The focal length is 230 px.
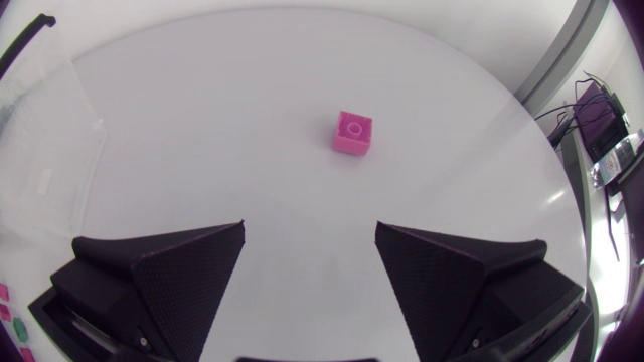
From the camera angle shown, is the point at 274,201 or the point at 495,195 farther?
the point at 495,195

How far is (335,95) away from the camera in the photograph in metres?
0.244

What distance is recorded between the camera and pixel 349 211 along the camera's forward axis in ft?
0.598

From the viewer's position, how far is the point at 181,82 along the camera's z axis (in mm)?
236

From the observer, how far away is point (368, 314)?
144 millimetres

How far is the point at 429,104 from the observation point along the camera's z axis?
0.258 metres

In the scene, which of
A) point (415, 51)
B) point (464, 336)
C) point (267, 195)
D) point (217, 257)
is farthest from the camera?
point (415, 51)

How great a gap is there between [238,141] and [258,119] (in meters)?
0.031

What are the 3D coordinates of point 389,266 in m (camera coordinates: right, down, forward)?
(0.034, 0.043, 0.090)

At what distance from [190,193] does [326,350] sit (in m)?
0.166

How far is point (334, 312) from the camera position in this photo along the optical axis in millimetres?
144

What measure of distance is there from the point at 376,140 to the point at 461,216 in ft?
0.382

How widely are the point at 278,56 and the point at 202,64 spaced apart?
0.102 metres

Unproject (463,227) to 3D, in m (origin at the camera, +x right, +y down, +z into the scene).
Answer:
(0.147, 0.057, 0.183)

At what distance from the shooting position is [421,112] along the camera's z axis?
248 millimetres

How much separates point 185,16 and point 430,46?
1.587 ft

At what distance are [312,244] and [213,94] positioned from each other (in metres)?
0.190

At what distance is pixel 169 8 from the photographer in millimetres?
305

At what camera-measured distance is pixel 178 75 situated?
24.2cm

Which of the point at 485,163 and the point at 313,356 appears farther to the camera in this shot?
the point at 485,163

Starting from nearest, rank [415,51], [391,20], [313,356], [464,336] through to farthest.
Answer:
[464,336], [313,356], [415,51], [391,20]

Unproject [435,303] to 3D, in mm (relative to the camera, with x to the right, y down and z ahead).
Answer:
(39, 42, 56)

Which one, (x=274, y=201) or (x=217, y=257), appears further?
(x=274, y=201)
